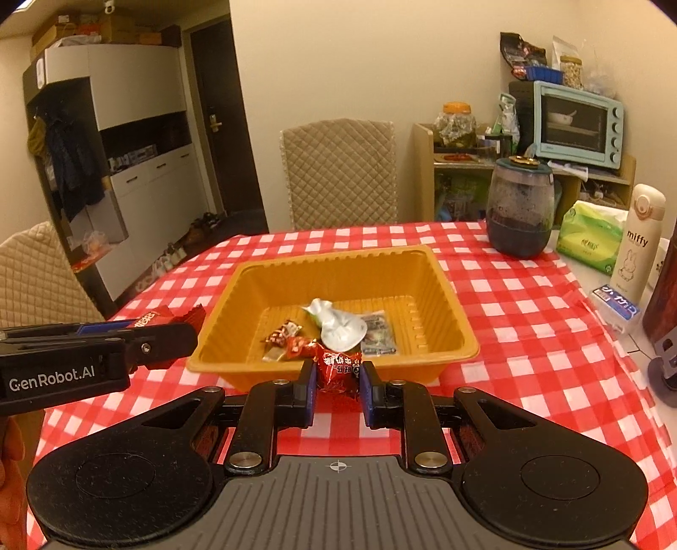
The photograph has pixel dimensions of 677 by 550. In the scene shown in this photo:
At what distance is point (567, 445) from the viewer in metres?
0.052

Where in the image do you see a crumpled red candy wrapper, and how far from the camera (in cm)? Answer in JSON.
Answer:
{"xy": [337, 368], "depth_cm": 13.4}

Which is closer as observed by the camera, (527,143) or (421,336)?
(421,336)

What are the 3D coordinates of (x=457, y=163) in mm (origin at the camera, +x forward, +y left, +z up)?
(929, -393, 425)

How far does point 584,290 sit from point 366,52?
1.241 meters

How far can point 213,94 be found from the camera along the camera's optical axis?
8.392ft

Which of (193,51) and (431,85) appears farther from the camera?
(193,51)

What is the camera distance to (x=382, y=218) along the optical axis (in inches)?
47.81

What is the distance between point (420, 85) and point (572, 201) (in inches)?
30.68

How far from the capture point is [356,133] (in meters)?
1.077

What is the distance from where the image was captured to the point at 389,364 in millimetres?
256

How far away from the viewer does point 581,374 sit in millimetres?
274

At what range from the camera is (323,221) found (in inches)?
48.93

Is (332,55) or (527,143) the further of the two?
(332,55)

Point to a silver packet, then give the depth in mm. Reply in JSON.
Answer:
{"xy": [339, 328], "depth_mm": 352}

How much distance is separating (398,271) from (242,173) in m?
3.029

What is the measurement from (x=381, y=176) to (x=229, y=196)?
2513 millimetres

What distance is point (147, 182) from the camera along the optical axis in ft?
6.947

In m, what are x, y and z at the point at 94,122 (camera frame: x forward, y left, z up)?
(1.453, 1.694, 1.176)
